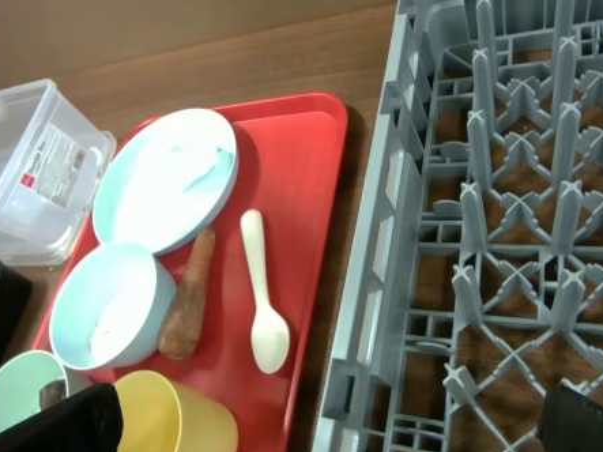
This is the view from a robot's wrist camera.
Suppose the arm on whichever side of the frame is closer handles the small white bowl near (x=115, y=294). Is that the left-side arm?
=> Yes
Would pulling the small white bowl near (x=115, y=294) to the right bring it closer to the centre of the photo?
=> Yes
